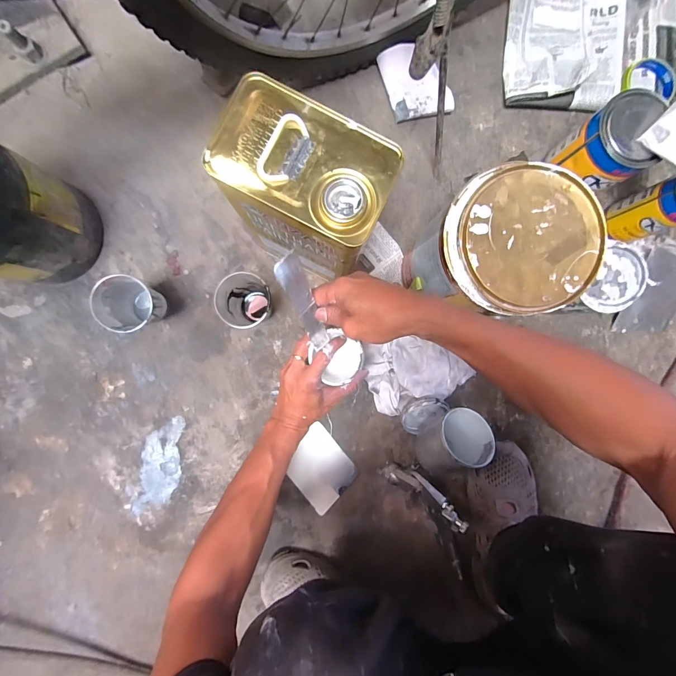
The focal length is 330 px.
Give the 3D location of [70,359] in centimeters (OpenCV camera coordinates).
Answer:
(-43.0, 3.5, 53.1)

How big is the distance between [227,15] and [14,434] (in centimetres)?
68.0

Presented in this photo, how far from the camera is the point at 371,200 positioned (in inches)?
12.07

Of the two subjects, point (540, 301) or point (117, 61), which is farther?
point (117, 61)

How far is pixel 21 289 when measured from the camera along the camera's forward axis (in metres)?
0.522

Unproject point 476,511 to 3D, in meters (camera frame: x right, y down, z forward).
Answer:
(0.225, 0.281, 0.536)

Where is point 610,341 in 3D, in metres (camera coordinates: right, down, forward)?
(0.475, 0.006, 0.576)

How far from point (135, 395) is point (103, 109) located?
0.455 metres

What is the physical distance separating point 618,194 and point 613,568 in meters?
0.608

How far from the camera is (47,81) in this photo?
50.3 cm

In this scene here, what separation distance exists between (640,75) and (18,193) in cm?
92.7

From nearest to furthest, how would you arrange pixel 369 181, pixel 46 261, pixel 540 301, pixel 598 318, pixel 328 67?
1. pixel 369 181
2. pixel 540 301
3. pixel 46 261
4. pixel 328 67
5. pixel 598 318

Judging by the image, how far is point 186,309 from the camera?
54.3cm

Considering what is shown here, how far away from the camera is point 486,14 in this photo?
55.7 cm

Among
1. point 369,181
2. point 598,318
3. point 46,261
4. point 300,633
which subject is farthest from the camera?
point 598,318

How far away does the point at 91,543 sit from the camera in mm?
536

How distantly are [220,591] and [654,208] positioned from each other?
2.405 feet

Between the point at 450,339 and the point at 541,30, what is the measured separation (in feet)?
2.043

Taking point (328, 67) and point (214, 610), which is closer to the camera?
point (214, 610)

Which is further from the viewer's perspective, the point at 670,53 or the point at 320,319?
the point at 670,53

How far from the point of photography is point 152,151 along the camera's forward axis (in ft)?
1.733

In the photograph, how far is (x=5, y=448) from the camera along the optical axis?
1.764 feet

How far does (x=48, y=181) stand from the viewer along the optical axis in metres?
0.428
